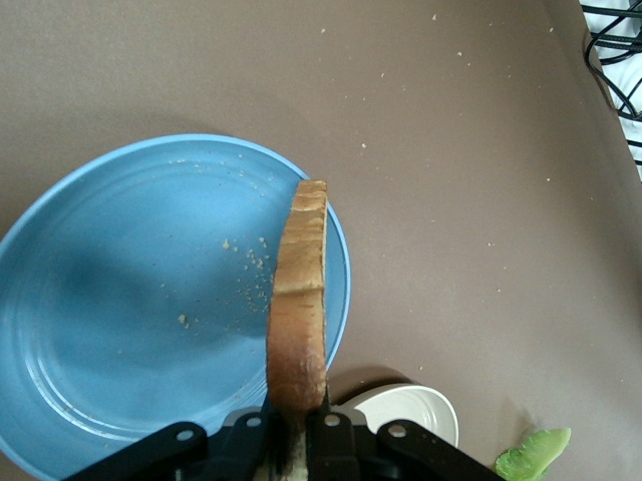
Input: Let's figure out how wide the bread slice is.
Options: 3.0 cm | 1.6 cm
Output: 1.6 cm
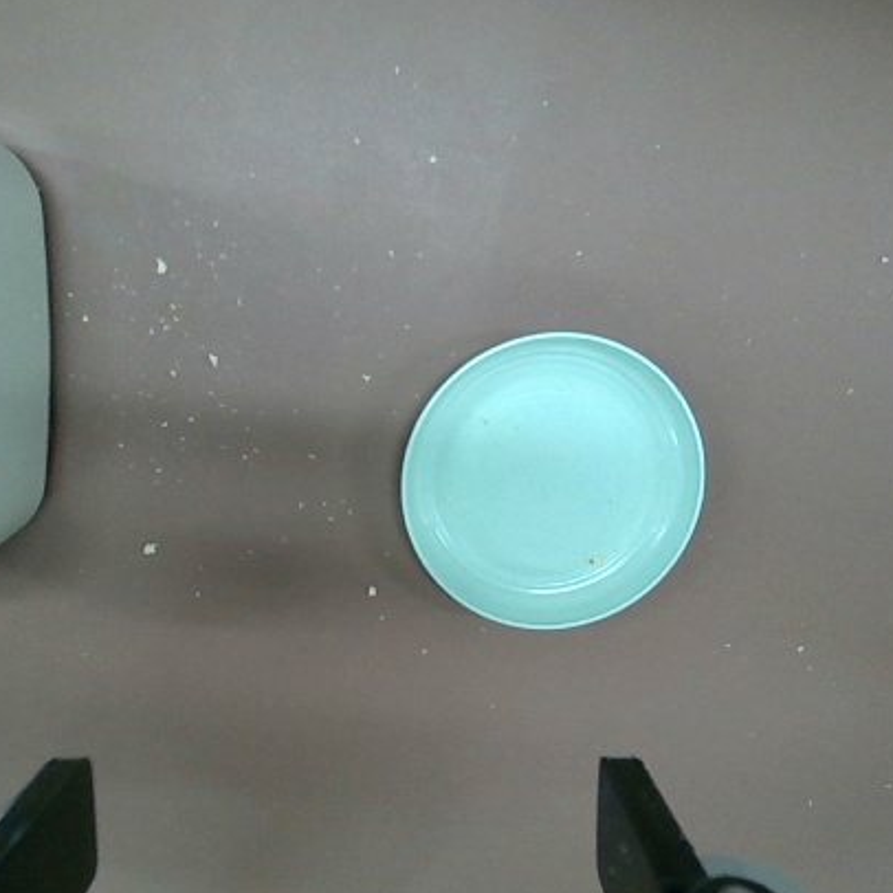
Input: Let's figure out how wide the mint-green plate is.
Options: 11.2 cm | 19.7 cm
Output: 19.7 cm
